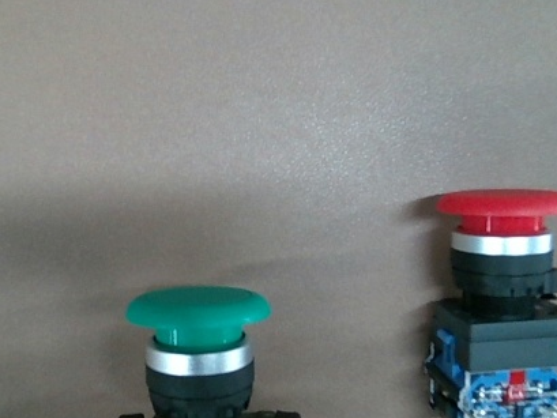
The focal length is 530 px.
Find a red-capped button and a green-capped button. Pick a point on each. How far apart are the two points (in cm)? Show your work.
Red-capped button: at (501, 213), depth: about 14.9 cm
Green-capped button: at (192, 319), depth: about 13.1 cm
Difference in the image plane: about 9.0 cm
Depth difference = 14.9 - 13.1 = 1.8 cm
Total distance = sqrt(difference in the image plane^2 + depth difference^2) = sqrt(9.0^2 + 1.8^2) = 9.2 cm
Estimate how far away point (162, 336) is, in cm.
13.3
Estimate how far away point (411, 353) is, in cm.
18.5
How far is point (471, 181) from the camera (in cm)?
18.0
